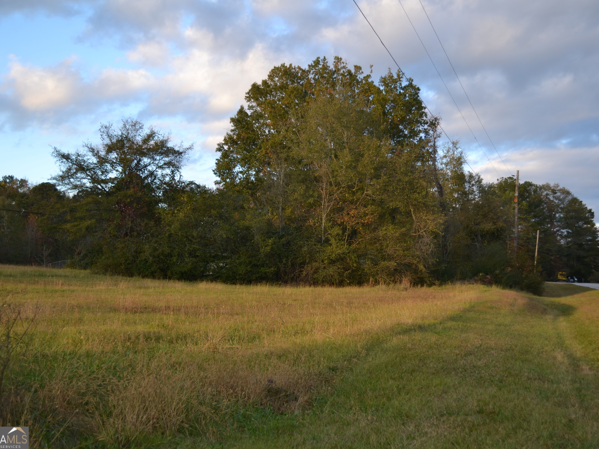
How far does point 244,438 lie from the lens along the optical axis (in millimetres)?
4526

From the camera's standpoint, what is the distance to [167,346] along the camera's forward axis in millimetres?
7503

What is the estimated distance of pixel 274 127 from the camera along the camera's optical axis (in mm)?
34464

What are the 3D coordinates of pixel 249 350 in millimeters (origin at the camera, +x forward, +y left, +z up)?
(7393, 839, -2138)

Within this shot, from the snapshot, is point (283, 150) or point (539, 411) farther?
point (283, 150)

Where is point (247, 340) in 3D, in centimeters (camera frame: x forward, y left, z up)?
(847, 102, -225)

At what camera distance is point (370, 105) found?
33.9m

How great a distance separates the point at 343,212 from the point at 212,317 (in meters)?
17.9

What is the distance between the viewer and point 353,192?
28.6 m

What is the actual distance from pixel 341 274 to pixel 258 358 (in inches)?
852

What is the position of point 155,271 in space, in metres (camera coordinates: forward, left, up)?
(29.11, 9.61, -3.12)

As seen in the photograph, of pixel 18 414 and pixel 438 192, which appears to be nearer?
pixel 18 414

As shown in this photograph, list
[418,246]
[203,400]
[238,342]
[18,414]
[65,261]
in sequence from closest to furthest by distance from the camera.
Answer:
[18,414] < [203,400] < [238,342] < [418,246] < [65,261]

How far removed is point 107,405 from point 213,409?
1.15 meters

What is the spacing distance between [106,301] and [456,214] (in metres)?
33.2

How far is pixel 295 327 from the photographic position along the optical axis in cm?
993

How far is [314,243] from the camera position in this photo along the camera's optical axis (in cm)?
2869

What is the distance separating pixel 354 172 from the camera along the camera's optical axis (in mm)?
27179

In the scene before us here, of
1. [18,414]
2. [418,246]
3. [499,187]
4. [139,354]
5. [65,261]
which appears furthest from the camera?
[499,187]

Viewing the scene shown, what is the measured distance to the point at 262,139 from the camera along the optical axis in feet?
115

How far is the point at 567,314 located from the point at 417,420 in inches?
657

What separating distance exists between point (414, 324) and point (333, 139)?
19.1 m

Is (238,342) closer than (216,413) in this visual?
No
